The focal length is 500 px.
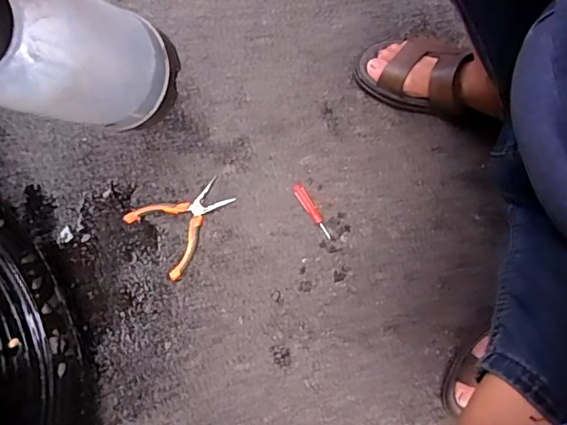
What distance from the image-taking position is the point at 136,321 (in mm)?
702

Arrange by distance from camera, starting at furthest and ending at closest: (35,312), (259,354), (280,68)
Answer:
(280,68) > (259,354) > (35,312)

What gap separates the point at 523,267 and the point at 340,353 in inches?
12.25

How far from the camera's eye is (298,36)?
2.521 ft

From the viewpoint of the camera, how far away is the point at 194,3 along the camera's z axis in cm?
78.8

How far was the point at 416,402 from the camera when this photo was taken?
2.135ft

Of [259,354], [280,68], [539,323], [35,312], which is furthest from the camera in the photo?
[280,68]

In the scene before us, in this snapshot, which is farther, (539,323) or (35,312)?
(35,312)

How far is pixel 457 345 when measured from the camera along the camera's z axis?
65.3 cm

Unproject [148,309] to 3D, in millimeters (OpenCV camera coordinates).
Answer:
(-188, 136, 705)

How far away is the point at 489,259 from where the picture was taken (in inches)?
26.76

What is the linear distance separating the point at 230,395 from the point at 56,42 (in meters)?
0.478

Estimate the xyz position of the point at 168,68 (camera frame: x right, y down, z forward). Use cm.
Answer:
(-12.6, -15.9, 55.6)

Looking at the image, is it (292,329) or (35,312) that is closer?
(35,312)

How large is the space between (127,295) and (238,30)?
0.432 meters

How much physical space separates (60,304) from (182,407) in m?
0.209

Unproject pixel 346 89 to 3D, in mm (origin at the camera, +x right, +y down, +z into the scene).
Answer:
(95, -186, 748)

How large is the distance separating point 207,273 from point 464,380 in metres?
0.370

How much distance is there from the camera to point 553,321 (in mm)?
354

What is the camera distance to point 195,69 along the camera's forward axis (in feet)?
2.520

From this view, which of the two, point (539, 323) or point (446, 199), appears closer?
point (539, 323)

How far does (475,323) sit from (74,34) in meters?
0.576

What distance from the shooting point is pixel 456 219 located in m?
0.693
